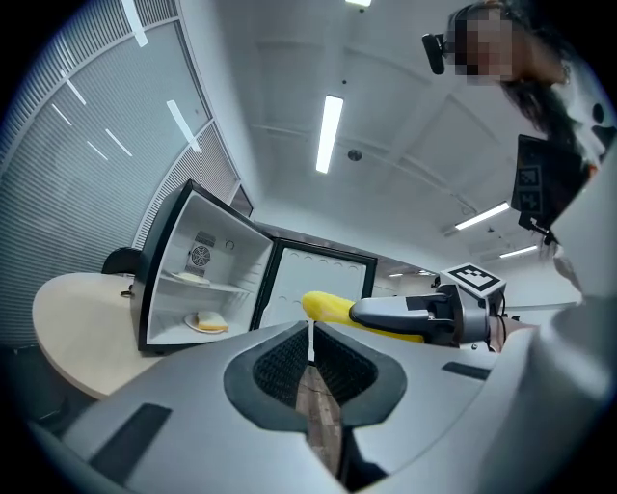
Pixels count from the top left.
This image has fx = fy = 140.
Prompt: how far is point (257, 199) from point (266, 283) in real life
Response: They're about 2.84 m apart.

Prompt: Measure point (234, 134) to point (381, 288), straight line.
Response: Around 5.12 m.

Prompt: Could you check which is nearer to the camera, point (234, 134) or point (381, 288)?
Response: Point (234, 134) is nearer the lens.

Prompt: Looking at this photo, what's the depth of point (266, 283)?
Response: Approximately 0.56 m.

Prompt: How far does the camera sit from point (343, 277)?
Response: Point (343, 277) sits about 0.54 m away.

